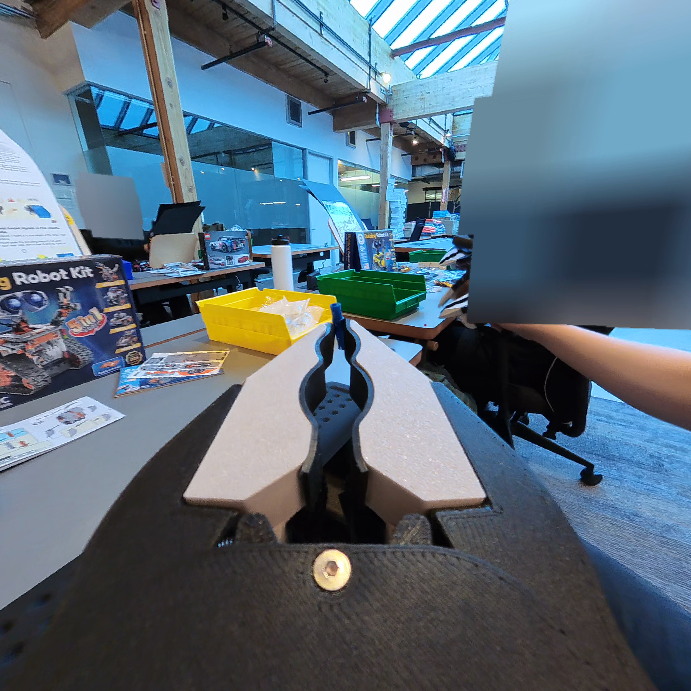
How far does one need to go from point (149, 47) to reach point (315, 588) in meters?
4.062

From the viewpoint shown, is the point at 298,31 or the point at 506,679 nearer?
the point at 506,679

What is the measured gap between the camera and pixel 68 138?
3752 mm

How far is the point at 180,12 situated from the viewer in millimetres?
3930

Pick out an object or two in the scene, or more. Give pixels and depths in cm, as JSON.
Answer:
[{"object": "yellow bin", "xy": [247, 323], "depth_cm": 71.0}]

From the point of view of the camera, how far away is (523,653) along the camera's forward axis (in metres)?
0.041

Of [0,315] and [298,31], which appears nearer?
[0,315]

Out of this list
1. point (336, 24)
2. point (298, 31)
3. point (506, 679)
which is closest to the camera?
point (506, 679)

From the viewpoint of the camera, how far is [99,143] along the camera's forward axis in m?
3.689

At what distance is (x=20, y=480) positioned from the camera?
0.359 m

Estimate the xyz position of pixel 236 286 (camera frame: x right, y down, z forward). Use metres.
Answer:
(-0.986, -0.522, 2.816)

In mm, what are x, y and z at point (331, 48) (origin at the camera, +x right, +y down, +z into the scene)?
(-201, -4243, 4584)

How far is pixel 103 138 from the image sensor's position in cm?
362.7

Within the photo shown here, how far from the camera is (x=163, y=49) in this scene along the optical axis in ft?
9.019

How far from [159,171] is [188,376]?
4.758 metres

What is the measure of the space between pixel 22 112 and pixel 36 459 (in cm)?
506.5

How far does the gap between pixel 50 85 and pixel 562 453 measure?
583.9cm

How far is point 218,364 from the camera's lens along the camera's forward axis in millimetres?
663
